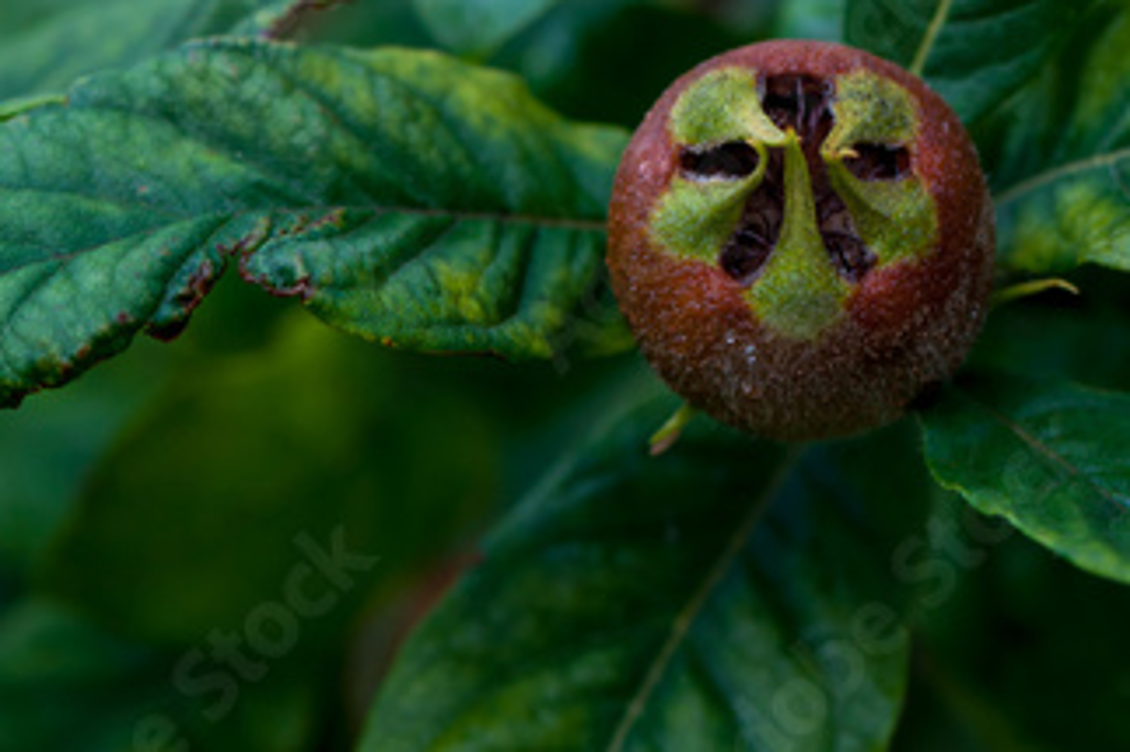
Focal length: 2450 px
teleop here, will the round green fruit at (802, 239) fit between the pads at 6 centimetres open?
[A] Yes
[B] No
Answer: [A]
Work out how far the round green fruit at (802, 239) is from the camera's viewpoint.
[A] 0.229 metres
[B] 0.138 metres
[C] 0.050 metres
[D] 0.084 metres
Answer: [A]
